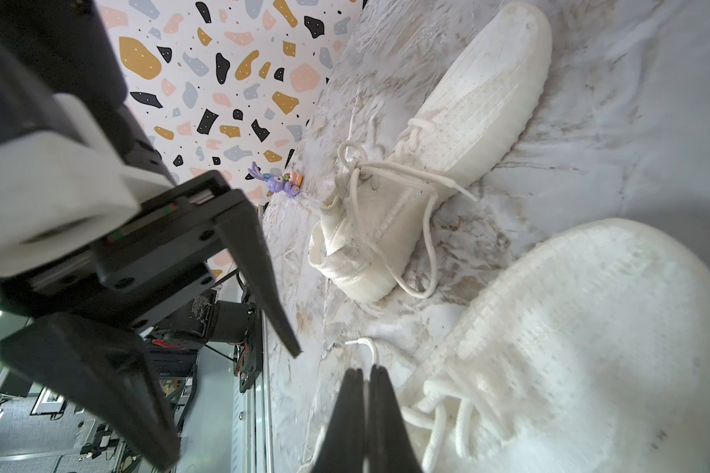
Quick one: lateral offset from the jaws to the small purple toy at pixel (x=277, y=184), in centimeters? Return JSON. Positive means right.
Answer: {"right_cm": -16.3}
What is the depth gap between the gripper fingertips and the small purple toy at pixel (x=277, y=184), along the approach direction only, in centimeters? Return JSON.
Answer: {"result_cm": 40.5}
